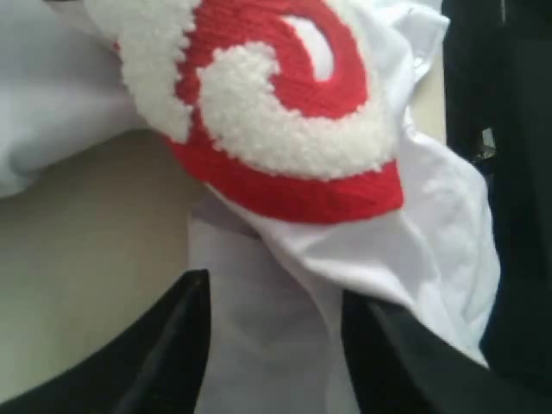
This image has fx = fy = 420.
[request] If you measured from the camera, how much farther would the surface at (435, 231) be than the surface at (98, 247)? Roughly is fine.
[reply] 4 cm
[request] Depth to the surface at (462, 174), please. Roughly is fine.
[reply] 19 cm
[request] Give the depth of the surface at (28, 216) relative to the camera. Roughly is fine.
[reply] 14 cm
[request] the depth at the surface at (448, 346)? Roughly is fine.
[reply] 8 cm
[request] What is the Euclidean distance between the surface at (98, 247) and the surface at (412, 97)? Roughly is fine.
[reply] 17 cm
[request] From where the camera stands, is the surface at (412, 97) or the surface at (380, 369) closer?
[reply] the surface at (380, 369)
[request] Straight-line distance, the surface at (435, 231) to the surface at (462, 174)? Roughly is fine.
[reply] 3 cm
